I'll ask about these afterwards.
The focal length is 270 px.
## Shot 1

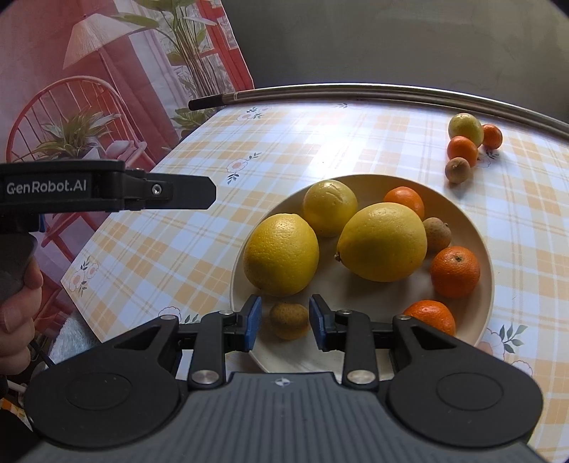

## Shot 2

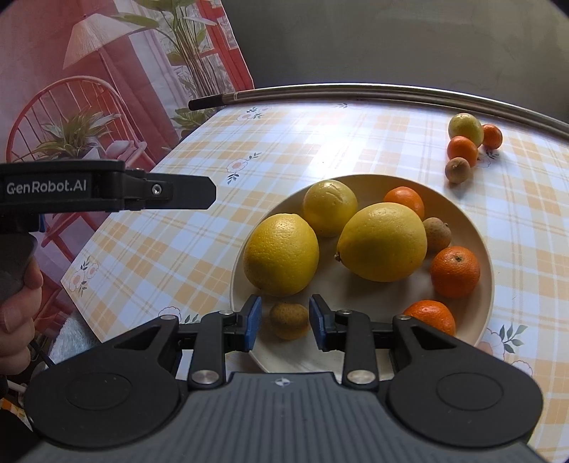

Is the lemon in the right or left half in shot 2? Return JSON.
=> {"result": "right"}
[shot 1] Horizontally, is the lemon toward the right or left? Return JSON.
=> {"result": "right"}
